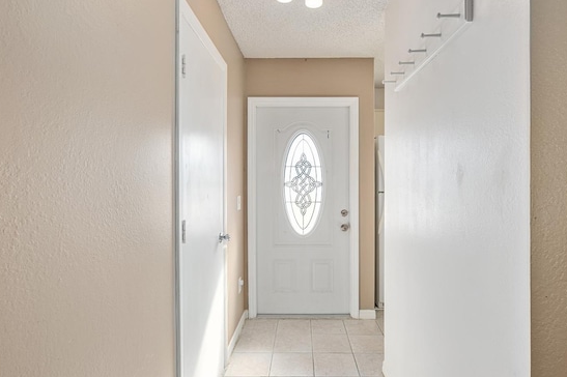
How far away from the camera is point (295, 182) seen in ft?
12.3

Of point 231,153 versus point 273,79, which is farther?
point 273,79

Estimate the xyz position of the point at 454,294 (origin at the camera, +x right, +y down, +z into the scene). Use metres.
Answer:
(0.60, 0.37, 1.40)

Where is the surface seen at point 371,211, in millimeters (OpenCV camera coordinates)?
(809, 214, 3671)

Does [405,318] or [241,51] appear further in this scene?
[241,51]

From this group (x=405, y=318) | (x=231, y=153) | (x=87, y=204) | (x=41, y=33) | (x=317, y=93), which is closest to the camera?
(x=41, y=33)

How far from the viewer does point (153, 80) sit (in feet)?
4.89

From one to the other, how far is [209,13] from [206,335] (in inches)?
72.3

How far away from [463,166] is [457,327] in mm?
561

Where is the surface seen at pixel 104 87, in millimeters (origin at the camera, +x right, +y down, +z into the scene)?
(-490, -277, 1124)

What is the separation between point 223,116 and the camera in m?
2.72

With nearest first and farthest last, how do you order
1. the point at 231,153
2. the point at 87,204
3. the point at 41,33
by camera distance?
the point at 41,33 < the point at 87,204 < the point at 231,153

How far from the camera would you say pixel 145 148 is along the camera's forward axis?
1418mm

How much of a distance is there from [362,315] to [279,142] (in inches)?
68.9

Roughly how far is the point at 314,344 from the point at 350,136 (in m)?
1.80

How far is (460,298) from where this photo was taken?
1.35 metres

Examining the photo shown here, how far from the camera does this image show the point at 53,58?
0.90 meters

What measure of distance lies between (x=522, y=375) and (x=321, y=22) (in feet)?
8.31

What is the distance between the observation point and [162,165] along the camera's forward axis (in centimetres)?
158

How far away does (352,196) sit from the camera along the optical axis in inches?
144

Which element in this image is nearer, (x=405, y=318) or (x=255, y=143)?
(x=405, y=318)

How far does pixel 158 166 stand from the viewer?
154 cm

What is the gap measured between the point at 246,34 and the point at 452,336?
2584mm
